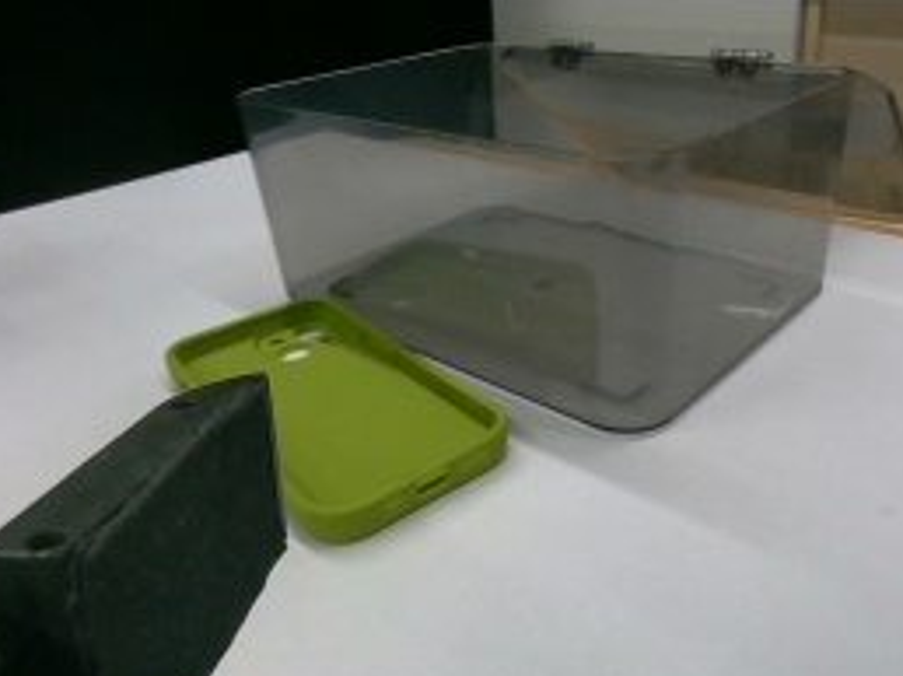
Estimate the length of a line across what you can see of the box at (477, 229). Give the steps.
Physical span ≈ 25.4 cm
Edges: (267, 216), (826, 252)
Span in pixels = √((826 − 267)² + (252 − 216)²) = 560 px
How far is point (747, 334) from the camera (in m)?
0.30
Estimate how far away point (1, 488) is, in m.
0.26
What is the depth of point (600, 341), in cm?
25.1
